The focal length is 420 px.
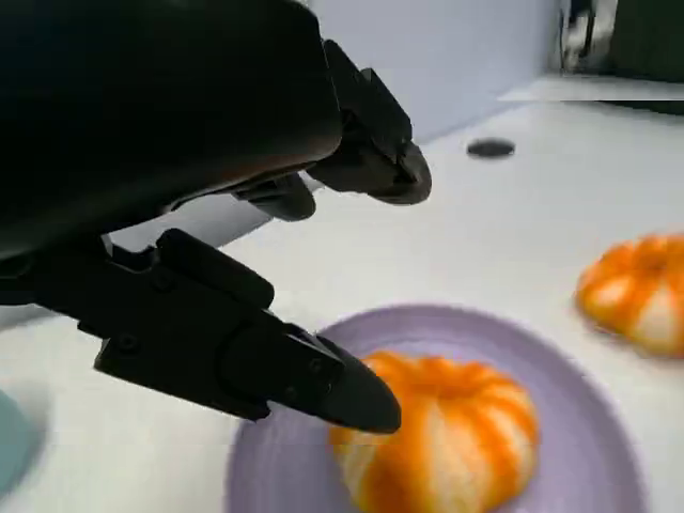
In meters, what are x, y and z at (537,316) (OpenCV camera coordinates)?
(0.126, 0.039, 0.279)

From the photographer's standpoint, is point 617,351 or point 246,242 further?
point 246,242

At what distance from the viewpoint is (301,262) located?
37.6cm

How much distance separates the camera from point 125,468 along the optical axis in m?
0.253

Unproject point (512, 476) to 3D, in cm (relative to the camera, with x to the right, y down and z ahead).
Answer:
(7.0, 9.3, 17.7)

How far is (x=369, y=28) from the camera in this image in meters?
0.426

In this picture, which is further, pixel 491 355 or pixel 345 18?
pixel 345 18

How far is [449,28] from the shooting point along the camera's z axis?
47.6 centimetres

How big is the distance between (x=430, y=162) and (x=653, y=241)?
0.254 meters

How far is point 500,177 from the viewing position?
1.380 feet

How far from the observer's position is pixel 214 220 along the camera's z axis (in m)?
0.429

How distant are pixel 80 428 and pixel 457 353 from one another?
0.844ft

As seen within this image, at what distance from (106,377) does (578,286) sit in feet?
1.138

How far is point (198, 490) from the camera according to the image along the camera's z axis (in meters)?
0.233

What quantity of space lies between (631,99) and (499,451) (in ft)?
1.661

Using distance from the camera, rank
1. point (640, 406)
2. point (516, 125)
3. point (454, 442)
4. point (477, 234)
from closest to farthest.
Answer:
1. point (454, 442)
2. point (640, 406)
3. point (477, 234)
4. point (516, 125)

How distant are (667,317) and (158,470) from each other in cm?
30.4

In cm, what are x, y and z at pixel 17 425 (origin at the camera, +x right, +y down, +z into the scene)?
(-20.8, 10.6, 26.2)

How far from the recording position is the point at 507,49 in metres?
0.539

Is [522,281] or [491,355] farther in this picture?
[522,281]

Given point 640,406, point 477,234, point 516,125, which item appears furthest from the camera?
point 516,125

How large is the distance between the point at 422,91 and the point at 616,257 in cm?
31.3

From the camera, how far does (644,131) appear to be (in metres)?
0.439
